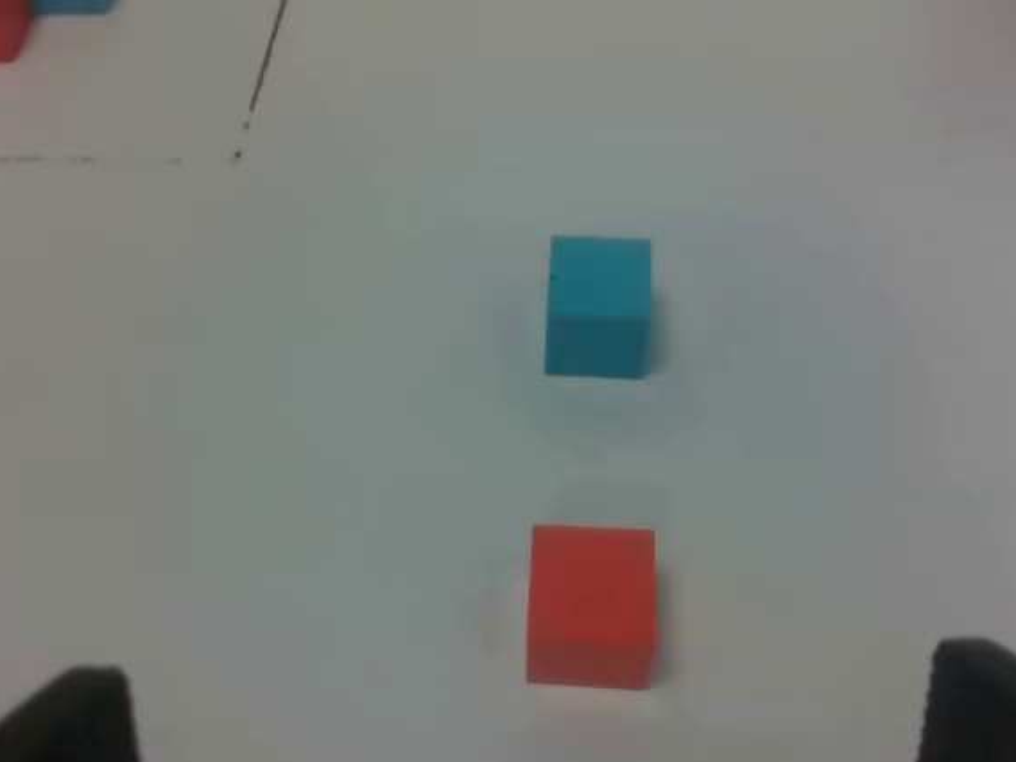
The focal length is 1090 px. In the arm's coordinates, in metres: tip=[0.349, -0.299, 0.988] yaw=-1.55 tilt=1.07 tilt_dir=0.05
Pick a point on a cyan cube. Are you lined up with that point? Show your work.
Cyan cube: at (599, 303)
Spot straight below the gripper: below the image
Error right in the image ≈ 0.042 m
Error up in the image ≈ 0.244 m
Image right, in the arm's axes = (cos(yaw), sin(yaw)) = (cos(-1.55), sin(-1.55)) = (0.021, -1.000)
Image up, in the arm's axes = (-sin(yaw), cos(yaw)) = (1.000, 0.021)
Move = error right * image right + error up * image up = 0.042 * (0.021, -1.000) + 0.244 * (1.000, 0.021) = (0.245, -0.037) m
New position = tip + move = (0.349, -0.299) + (0.245, -0.037) = (0.594, -0.336) m
Distance to move = sqrt(0.245^2 + (-0.037)^2) = 0.248 m
Lined up (within 0.02 m)? 0.248 >= 0.02, so no
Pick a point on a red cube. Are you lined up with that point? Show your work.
Red cube: at (592, 603)
Spot straight below the gripper: below the image
Error right in the image ≈ 0.031 m
Error up in the image ≈ 0.120 m
Image right, in the arm's axes = (cos(yaw), sin(yaw)) = (cos(-1.55), sin(-1.55)) = (0.021, -1.000)
Image up, in the arm's axes = (-sin(yaw), cos(yaw)) = (1.000, 0.021)
Move = error right * image right + error up * image up = 0.031 * (0.021, -1.000) + 0.120 * (1.000, 0.021) = (0.121, -0.028) m
New position = tip + move = (0.349, -0.299) + (0.121, -0.028) = (0.470, -0.327) m
Distance to move = sqrt(0.121^2 + (-0.028)^2) = 0.124 m
Lined up (within 0.02 m)? 0.124 >= 0.02, so no
